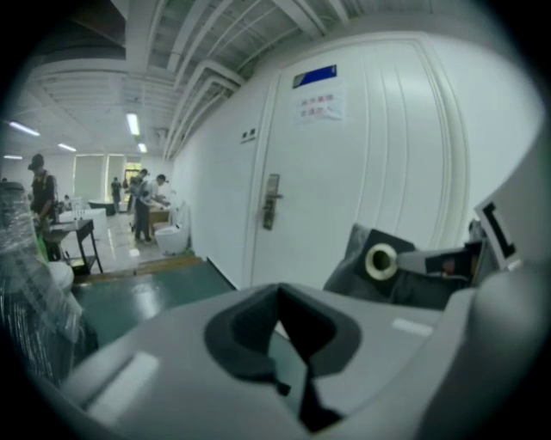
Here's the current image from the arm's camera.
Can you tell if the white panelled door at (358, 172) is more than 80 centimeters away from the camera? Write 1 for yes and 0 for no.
0
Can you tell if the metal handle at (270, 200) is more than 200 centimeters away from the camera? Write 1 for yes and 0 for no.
0
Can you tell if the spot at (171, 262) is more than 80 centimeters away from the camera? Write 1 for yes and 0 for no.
1
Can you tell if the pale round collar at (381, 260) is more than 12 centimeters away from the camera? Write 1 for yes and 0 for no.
1
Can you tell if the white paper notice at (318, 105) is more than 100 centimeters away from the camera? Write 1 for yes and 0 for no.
0
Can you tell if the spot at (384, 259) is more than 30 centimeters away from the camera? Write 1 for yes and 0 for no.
0
